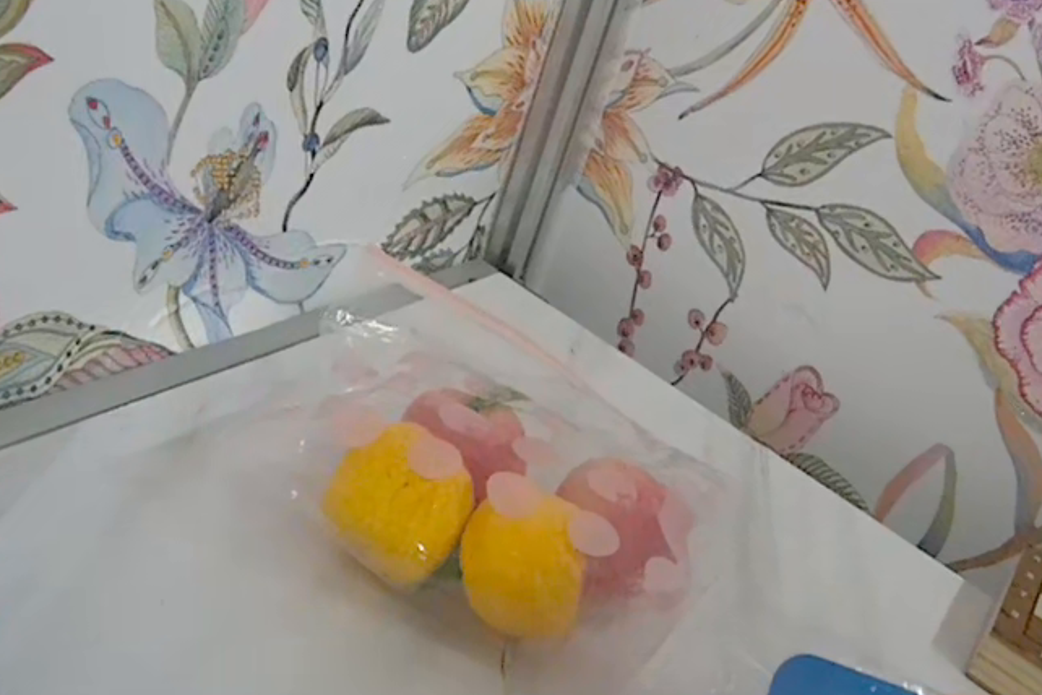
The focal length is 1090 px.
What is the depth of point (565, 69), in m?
0.817
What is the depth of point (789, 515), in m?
0.672
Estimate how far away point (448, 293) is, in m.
0.746
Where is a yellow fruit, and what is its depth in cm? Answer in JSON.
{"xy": [398, 504], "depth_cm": 46.2}
